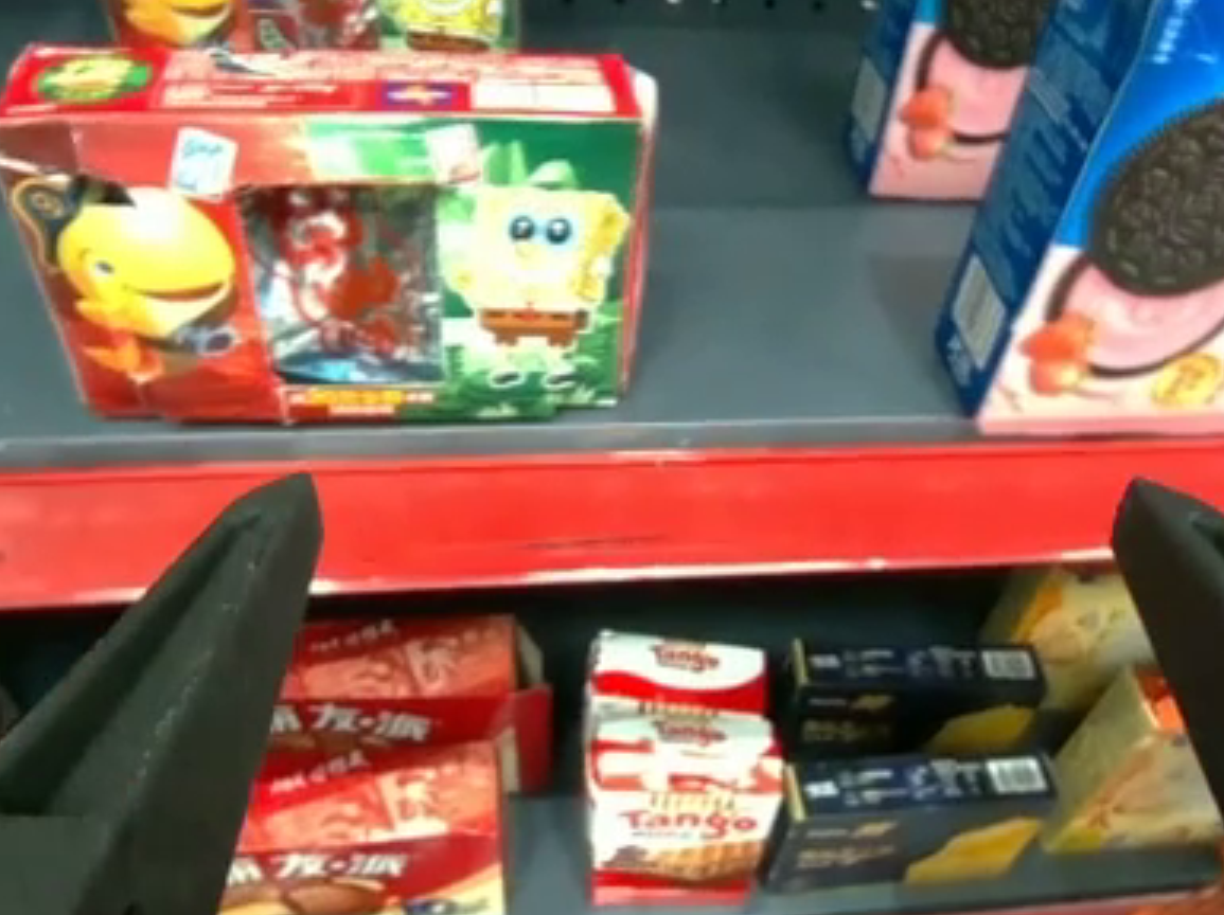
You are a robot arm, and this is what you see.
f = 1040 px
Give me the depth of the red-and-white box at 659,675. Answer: about 58.6 centimetres
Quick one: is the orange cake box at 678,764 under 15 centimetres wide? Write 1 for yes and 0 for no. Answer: 1
